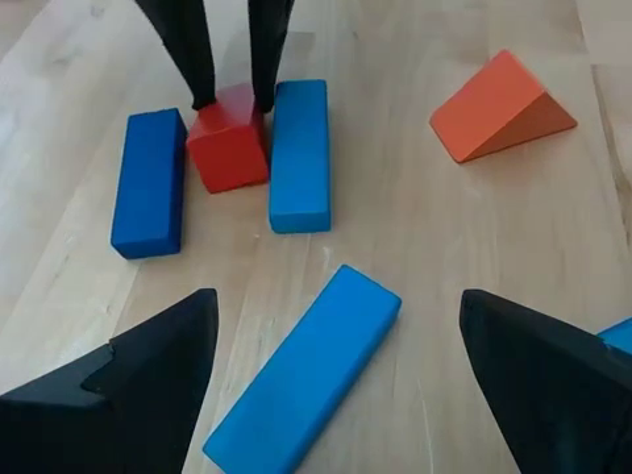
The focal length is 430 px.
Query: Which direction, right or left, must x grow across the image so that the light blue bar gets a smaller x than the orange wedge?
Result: right
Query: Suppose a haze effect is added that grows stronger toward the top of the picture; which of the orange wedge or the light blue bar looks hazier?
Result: the orange wedge
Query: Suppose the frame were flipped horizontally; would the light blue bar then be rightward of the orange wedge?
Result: yes
